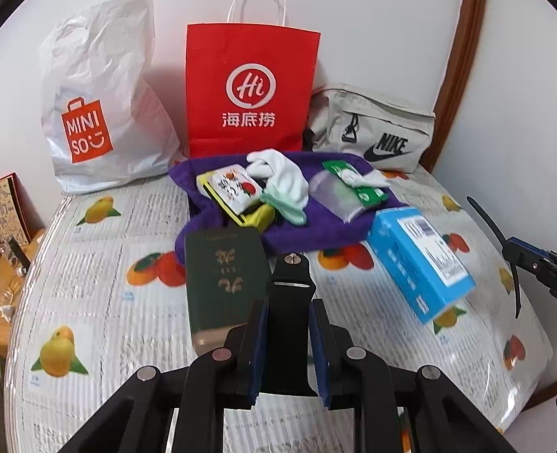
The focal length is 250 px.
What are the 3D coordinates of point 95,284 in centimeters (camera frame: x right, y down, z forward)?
(-22.8, 6.6, 24.1)

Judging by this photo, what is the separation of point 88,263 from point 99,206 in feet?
0.398

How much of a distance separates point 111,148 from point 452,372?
56.6 centimetres

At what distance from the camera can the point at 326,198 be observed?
15.80 inches

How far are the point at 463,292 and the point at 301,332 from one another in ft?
0.817

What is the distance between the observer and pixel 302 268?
0.138 meters

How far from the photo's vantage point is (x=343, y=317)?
0.855 feet

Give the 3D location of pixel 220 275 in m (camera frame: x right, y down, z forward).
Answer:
(-0.051, 0.042, 0.210)

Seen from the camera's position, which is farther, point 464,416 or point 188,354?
point 188,354

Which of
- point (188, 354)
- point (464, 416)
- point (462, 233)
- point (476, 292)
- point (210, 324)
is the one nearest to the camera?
point (464, 416)

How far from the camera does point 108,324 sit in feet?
0.687

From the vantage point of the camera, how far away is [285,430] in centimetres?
16.4

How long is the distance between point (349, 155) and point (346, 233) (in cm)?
23.3

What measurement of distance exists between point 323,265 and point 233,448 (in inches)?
9.40

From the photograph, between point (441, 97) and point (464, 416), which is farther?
point (441, 97)

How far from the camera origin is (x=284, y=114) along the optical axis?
0.432m

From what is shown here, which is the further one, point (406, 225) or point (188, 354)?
point (406, 225)

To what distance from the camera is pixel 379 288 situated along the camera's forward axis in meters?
0.297

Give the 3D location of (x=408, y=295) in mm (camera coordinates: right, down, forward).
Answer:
(169, 88, 281)

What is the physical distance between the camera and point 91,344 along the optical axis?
0.613ft

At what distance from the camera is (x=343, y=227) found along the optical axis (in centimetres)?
32.1

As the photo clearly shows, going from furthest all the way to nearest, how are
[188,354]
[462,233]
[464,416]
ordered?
[462,233] → [188,354] → [464,416]

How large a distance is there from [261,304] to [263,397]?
0.463ft
